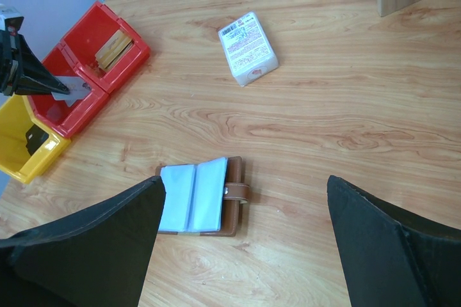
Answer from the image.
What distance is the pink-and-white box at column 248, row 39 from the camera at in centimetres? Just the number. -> 42.6
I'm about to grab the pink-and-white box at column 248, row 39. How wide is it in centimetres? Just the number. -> 6.9
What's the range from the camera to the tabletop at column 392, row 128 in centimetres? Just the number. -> 32.0
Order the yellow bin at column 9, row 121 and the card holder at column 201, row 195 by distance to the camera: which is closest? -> card holder
